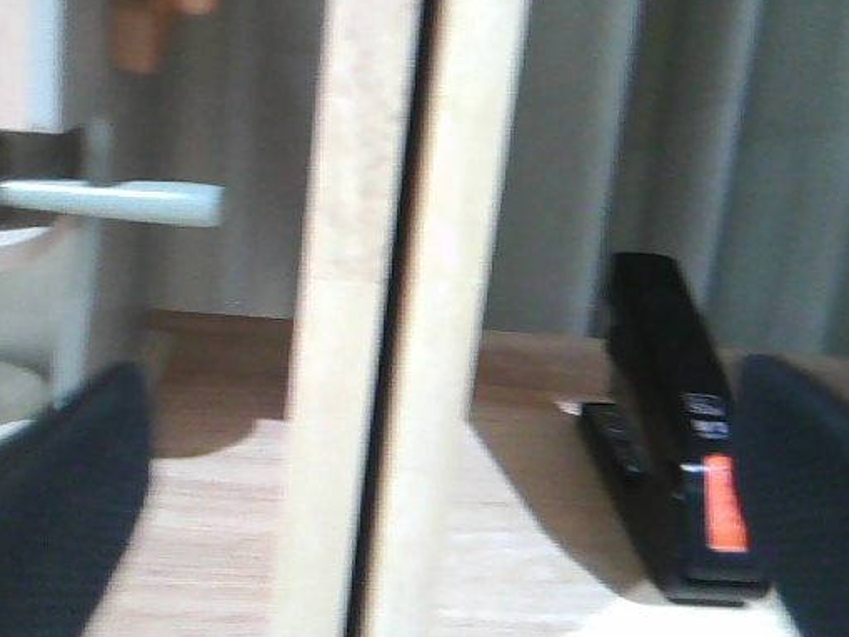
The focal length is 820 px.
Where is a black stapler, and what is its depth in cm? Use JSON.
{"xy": [659, 447], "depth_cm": 31.4}
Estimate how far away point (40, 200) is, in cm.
26.6
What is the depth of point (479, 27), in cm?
16.7
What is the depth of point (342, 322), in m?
0.177
